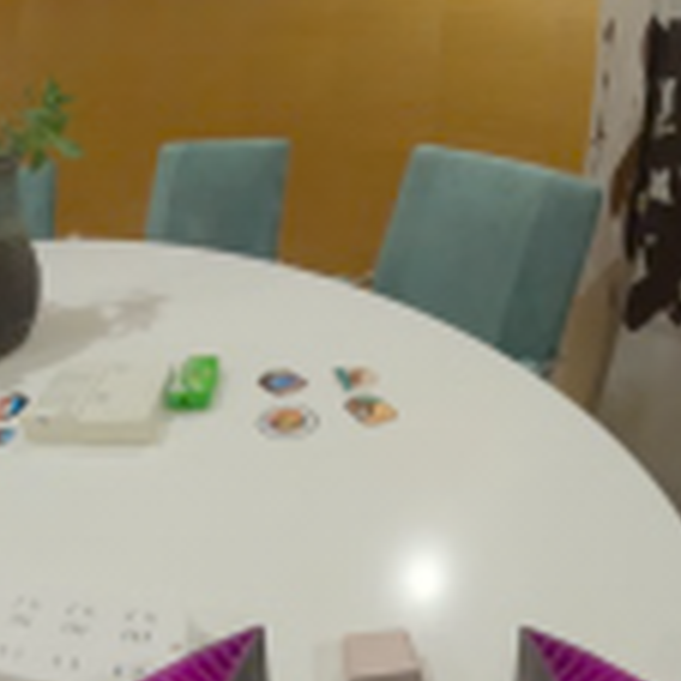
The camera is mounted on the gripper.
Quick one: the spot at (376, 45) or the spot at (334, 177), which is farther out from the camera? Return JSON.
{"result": "spot at (334, 177)"}
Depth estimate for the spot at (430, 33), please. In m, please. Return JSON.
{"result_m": 2.08}
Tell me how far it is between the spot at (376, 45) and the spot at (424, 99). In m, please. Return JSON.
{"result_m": 0.38}
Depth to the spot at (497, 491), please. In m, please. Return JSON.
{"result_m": 0.42}
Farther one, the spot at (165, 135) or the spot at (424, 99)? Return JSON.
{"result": "spot at (165, 135)"}
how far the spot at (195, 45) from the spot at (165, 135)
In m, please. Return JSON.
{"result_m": 0.55}
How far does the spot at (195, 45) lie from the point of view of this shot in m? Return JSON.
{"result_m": 2.48}
